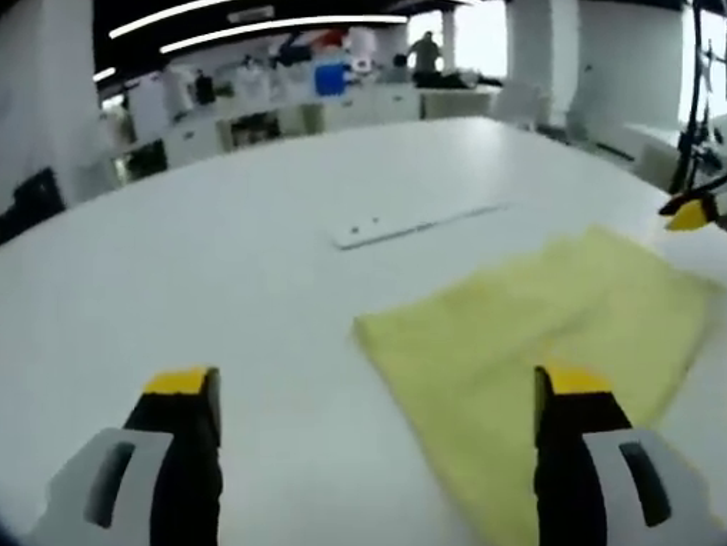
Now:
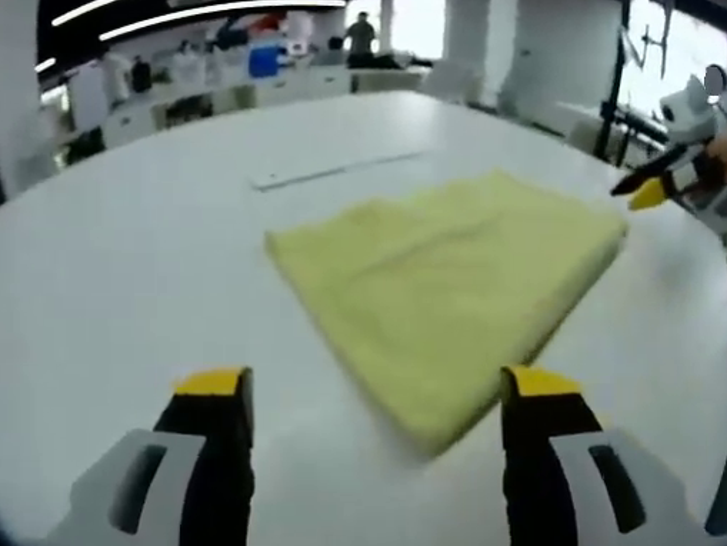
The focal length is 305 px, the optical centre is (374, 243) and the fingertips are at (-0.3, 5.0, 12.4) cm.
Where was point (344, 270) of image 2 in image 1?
[446, 376]
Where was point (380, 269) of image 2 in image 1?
[484, 375]
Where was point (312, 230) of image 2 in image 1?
[406, 317]
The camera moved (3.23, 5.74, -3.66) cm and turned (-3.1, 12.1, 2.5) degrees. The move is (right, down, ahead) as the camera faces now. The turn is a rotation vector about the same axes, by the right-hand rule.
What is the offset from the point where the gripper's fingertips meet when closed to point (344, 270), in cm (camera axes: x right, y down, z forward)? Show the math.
Match in image 1: (446, 376)
Lens distortion: too large to triangulate
Depth by eye ≈ 23.9 cm
Right of the camera = (x − centre x) × depth / focal length = (344 − 374) × 23.9 / 305 = -2.4 cm
Down from the camera = (y − centre y) × depth / focal length = (270 − 243) × 23.9 / 305 = 2.1 cm
From the fingertips = (right, down, depth) − fingertips = (-2.4, 2.1, 23.9) − (-0.3, 5.0, 12.4) = (-2.1, -2.9, 11.5) cm
Is that point where the fingertips would close? no
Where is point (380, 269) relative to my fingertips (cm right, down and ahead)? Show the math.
Match in image 1: (484, 375)
Lens distortion: too large to triangulate
Depth by eye ≈ 24.0 cm
Right of the camera = (x − centre x) × depth / focal length = (380 − 374) × 24.0 / 305 = 0.5 cm
Down from the camera = (y − centre y) × depth / focal length = (269 − 243) × 24.0 / 305 = 2.0 cm
From the fingertips = (right, down, depth) − fingertips = (0.5, 2.0, 24.0) − (-0.3, 5.0, 12.4) = (0.8, -3.0, 11.6) cm
Is that point where the fingertips would close? no
